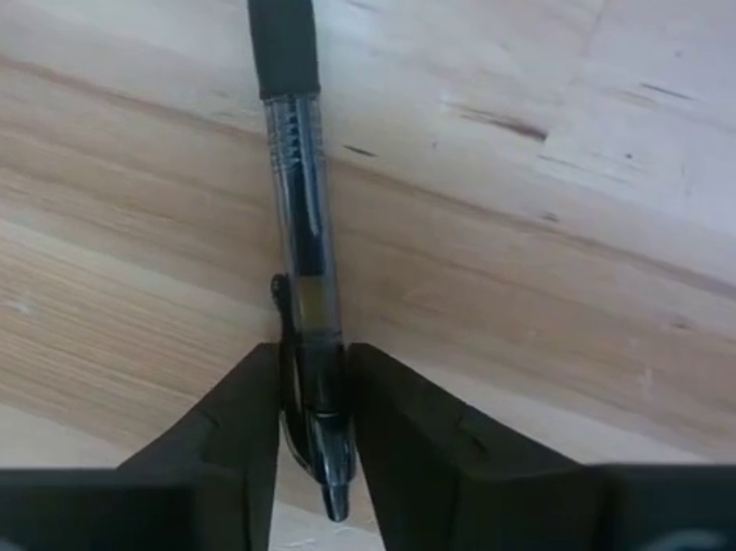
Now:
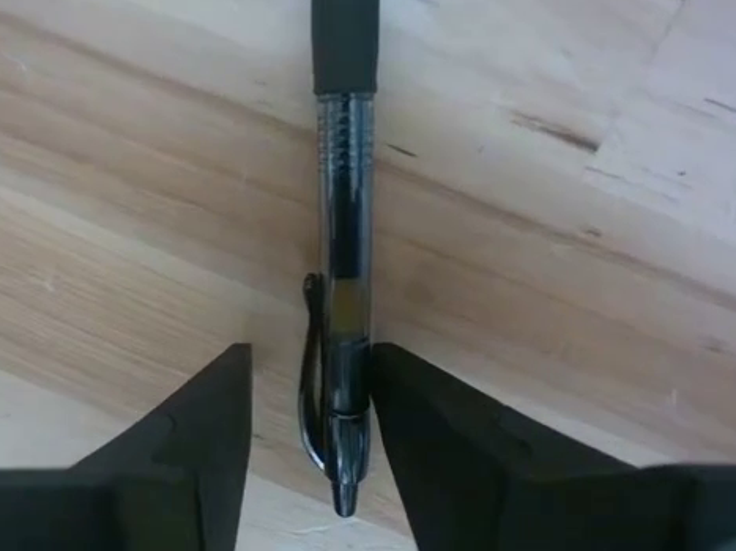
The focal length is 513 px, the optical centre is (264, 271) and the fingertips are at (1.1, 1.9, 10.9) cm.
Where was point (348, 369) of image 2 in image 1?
[322, 366]
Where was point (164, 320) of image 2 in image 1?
[139, 333]
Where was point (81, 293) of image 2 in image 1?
[56, 312]
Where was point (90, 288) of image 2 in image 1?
[65, 307]
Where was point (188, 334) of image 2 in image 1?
[165, 345]
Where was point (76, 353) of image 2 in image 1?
[55, 374]
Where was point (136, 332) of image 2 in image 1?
[112, 348]
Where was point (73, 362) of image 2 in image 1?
[53, 384]
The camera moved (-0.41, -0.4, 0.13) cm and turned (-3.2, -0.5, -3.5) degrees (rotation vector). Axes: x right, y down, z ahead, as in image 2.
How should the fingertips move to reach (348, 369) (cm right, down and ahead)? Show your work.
In image 1: (322, 366)
Lens distortion: small
With the camera's turn undone = (322, 366) rotated by (3.2, 0.5, 3.5) degrees = (321, 340)
Shift in y = 340 - 369 = -29 px
Pixels from centre = 340 - 271 = 69 px
Depth = (focal length × move down - pixels from centre × move ahead) / shift = (513 × (-0.4) - 69 × 0.13) / (-29) = (-205.2 - 8.97) / (-29) = -214.17 / (-29) = 7.4 cm
Right of the camera = (x - centre x) × depth / focal length = (348 - 264) × 7.4 / 513 = 1.2 cm
Down from the camera = (y - centre y) × depth / focal length = (369 - 271) × 7.4 / 513 = 1.4 cm
Offset = (right, down, depth) - fingertips = (1.2, 1.4, 7.4) - (1.1, 1.9, 10.9) = (0.1, -0.5, -3.5) cm
Would the fingertips close on that exact spot? maybe
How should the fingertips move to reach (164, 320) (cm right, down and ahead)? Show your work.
In image 1: (139, 333)
Lens distortion: small
With the camera's turn undone = (139, 333) rotated by (3.2, 0.5, 3.5) degrees = (142, 296)
Shift in y = 296 - 320 = -24 px
Pixels from centre = 296 - 271 = 25 px
Depth = (focal length × move down - pixels from centre × move ahead) / shift = (513 × (-0.4) - 25 × 0.13) / (-24) = (-205.2 - 3.25) / (-24) = -208.45 / (-24) = 8.7 cm
Right of the camera = (x - centre x) × depth / focal length = (164 - 264) × 8.7 / 513 = -1.7 cm
Down from the camera = (y - centre y) × depth / focal length = (320 - 271) × 8.7 / 513 = 0.8 cm
Offset = (right, down, depth) - fingertips = (-1.7, 0.8, 8.7) - (1.1, 1.9, 10.9) = (-2.8, -1.1, -2.2) cm
Would the fingertips close on that exact spot? maybe
